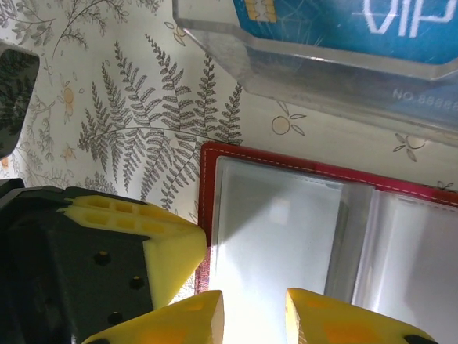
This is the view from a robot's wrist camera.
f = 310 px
Please estimate the fingertips' distance from the blue card seen at (351, 19). I need it in m. 0.085
